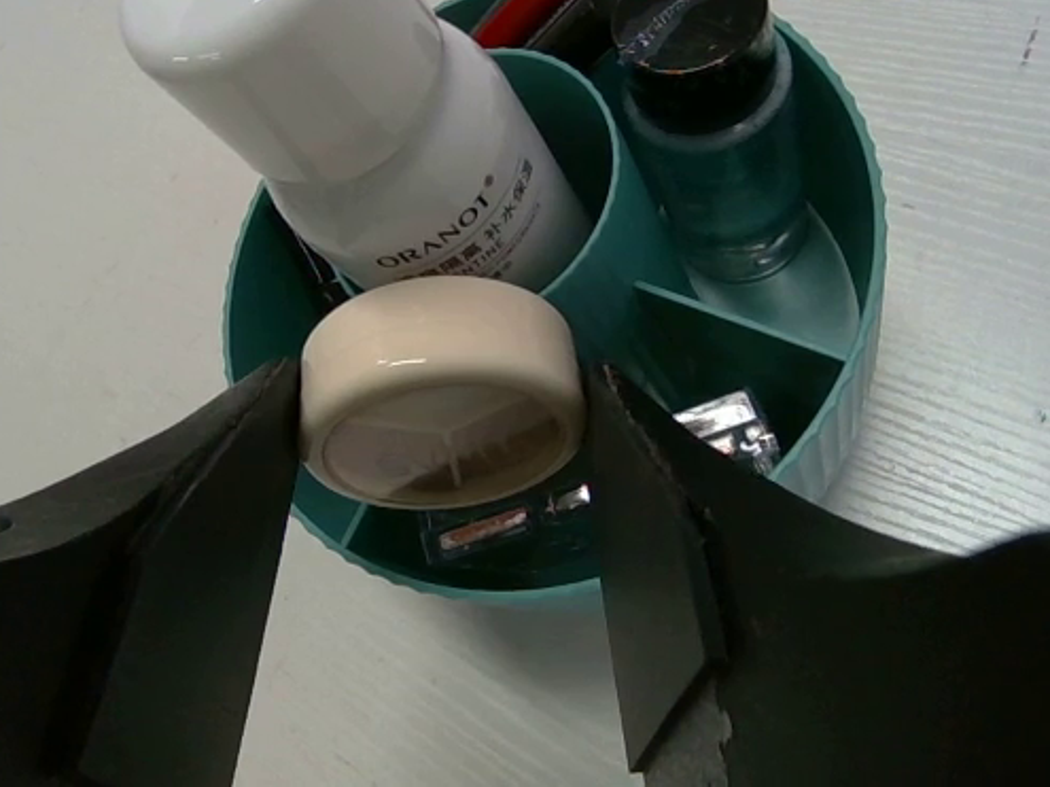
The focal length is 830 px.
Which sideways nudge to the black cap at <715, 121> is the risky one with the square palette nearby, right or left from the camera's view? left
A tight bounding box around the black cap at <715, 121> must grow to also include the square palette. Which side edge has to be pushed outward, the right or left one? left
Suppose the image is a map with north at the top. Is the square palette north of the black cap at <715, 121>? no
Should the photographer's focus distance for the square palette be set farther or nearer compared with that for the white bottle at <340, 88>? farther
